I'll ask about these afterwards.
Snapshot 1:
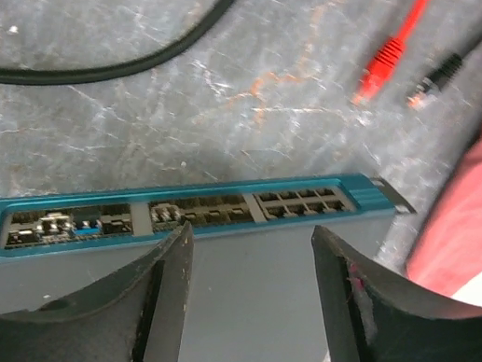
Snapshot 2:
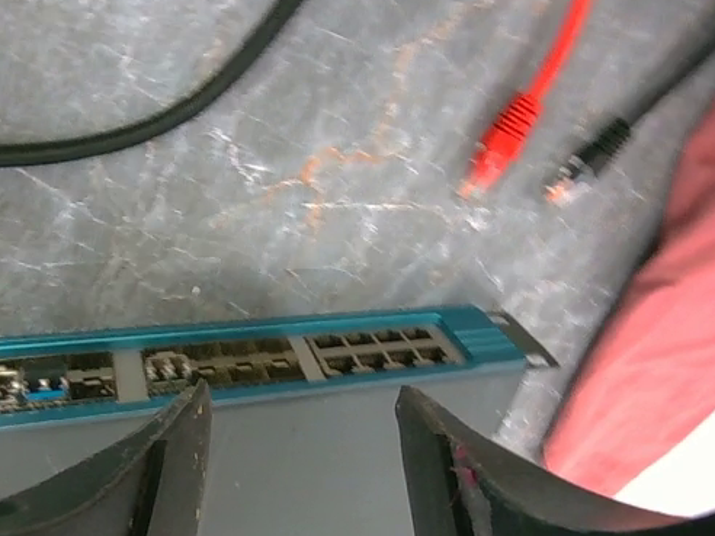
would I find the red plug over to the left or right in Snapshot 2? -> right
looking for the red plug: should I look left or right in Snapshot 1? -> right
